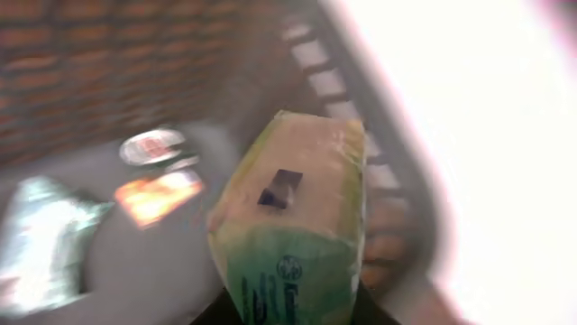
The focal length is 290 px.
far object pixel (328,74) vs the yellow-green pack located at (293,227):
pixel (328,74)
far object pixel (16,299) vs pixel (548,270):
pixel (548,270)
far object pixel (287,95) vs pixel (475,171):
pixel (475,171)
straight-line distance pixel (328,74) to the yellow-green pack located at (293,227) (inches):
9.5
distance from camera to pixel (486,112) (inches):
18.0
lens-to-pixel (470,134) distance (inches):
19.0
